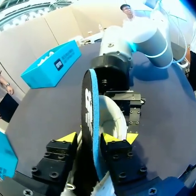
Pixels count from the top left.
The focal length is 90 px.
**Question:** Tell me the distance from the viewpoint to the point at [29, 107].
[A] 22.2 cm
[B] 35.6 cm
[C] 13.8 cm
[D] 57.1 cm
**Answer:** B

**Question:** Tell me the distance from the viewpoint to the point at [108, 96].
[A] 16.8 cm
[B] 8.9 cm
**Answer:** A

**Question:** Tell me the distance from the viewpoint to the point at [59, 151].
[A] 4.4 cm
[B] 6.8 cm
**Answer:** B

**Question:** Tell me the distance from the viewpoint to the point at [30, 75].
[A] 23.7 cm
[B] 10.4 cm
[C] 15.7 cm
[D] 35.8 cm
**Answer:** D

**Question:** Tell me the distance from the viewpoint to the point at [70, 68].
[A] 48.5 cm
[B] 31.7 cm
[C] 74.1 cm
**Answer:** A

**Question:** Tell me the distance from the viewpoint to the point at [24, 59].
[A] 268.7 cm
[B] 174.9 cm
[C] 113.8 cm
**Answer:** C

